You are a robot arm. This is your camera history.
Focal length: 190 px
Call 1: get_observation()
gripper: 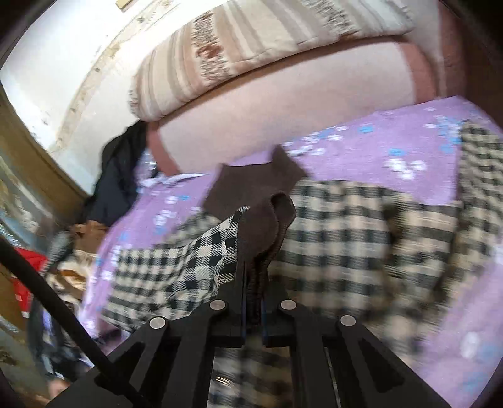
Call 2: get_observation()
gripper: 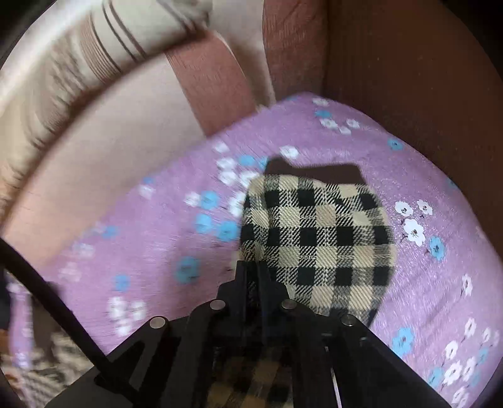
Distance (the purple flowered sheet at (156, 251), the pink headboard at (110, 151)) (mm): 190
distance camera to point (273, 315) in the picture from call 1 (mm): 72
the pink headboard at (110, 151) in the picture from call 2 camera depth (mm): 228
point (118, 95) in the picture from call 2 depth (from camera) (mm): 189
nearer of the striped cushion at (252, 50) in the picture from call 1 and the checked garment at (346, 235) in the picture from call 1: checked garment
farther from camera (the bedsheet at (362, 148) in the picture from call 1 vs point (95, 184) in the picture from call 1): point (95, 184) in the picture from call 1
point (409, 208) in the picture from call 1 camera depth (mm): 137
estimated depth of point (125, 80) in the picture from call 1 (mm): 494
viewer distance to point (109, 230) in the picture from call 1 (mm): 461
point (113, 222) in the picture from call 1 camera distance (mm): 478
